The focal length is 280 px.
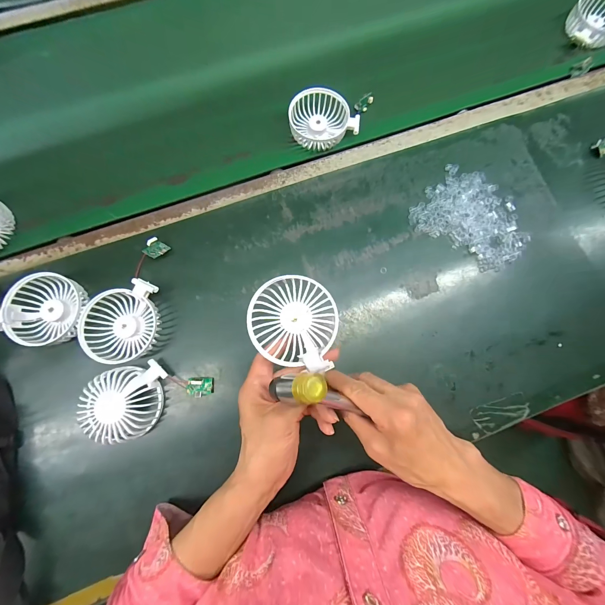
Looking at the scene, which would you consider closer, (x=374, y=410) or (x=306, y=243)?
(x=374, y=410)

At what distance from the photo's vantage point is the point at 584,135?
43.3cm

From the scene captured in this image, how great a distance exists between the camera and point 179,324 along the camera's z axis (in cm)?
37.2

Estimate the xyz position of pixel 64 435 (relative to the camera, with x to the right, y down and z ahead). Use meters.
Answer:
(-0.294, 0.164, 0.342)

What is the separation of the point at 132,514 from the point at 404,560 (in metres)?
0.303

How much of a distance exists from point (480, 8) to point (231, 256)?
0.730 metres

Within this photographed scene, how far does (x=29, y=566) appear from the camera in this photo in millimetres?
303

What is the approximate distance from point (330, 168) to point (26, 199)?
1.434 ft

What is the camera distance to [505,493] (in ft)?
0.818

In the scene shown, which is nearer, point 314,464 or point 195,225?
point 314,464

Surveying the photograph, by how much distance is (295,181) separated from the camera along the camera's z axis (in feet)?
1.355

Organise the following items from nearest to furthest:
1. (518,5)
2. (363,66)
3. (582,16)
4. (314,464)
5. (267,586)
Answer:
1. (267,586)
2. (314,464)
3. (582,16)
4. (518,5)
5. (363,66)

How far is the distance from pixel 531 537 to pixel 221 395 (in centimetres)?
33.5

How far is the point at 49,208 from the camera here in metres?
0.406

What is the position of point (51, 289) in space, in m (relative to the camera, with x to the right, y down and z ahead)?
(-0.321, -0.016, 0.354)

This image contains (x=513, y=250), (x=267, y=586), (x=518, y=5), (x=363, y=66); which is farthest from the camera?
(x=363, y=66)

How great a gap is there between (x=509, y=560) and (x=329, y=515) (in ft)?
0.493

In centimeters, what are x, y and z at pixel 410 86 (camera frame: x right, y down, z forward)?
(25.2, -50.3, 64.3)

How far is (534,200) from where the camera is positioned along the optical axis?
0.412 meters

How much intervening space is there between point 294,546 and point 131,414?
0.222 metres

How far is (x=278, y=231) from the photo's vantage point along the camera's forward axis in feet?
1.292

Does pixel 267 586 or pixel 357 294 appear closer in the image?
pixel 267 586

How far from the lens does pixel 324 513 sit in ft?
0.874
